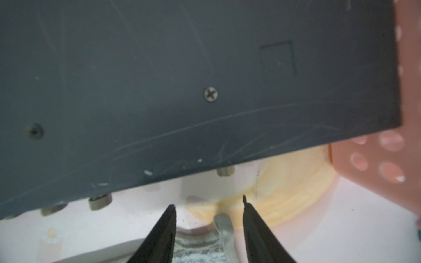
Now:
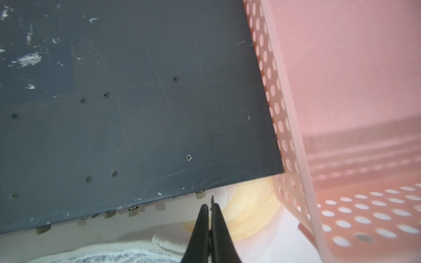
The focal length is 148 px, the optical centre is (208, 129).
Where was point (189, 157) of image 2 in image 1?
[213, 93]
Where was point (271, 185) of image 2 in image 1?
[325, 151]
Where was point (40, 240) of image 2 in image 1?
out of view
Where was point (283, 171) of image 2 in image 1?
[401, 123]
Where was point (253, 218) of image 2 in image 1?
[294, 197]
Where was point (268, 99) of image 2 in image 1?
out of view
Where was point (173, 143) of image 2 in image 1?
[173, 63]
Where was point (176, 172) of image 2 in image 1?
[182, 126]
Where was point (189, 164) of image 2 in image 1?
[212, 110]
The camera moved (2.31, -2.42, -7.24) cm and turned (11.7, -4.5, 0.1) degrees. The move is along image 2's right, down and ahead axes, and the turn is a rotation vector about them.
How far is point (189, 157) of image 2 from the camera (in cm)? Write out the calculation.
Match in image 1: (213, 93)
Lens distortion: small
Without the rotation = (213, 93) rotated by (-11.7, 4.5, -0.1) degrees = (224, 124)
Disparity in x = 224 − 189 = 35 px
Pixels from centre = 224 − 208 = 16 px
Depth = (focal length × move right − pixels from centre × move ahead) / disparity = (148 × 2.31 − 16 × (-7.24)) / 35 = (341.88 − (-115.84)) / 35 = 457.72 / 35 = 13.1 cm
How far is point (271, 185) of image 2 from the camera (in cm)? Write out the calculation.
Match in image 1: (325, 151)
Lens distortion: small
Without the rotation = (325, 151) rotated by (-11.7, 4.5, -0.1) degrees = (353, 186)
Disparity in x = 353 − 271 = 82 px
Pixels from centre = 353 − 208 = 145 px
Depth = (focal length × move right − pixels from centre × move ahead) / disparity = (148 × 2.31 − 145 × (-7.24)) / 82 = (341.88 − (-1049.8)) / 82 = 1391.68 / 82 = 17.0 cm
